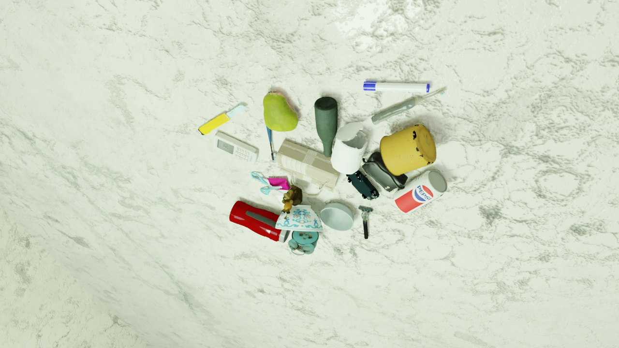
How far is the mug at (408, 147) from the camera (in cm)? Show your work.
Edge pixels: (382, 159), (433, 140)
True span across the view: about 12.8 cm
Span in pixels = sqrt((433 - 382)^2 + (159 - 140)^2) = 54 px
Focal length: about 440 px
Distance = focal length * true span / span in pixels = 440 * 12.8 / 54 = 104.3 cm
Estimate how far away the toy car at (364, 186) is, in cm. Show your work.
Edge pixels: (352, 173), (375, 198)
True span across the view: about 9.2 cm
Span in pixels = sqrt((375 - 352)^2 + (198 - 173)^2) = 34 px
Distance = focal length * true span / span in pixels = 440 * 9.2 / 34 = 119.1 cm
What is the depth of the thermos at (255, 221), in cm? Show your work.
Edge pixels: (231, 208), (289, 233)
True span across the view: about 20.8 cm
Span in pixels = sqrt((289 - 231)^2 + (233 - 208)^2) = 63 px
Distance = focal length * true span / span in pixels = 440 * 20.8 / 63 = 145.3 cm
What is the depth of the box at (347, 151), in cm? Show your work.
Edge pixels: (355, 122), (343, 174)
True span across the view: about 13.3 cm
Span in pixels = sqrt((355 - 343)^2 + (174 - 122)^2) = 53 px
Distance = focal length * true span / span in pixels = 440 * 13.3 / 53 = 110.4 cm
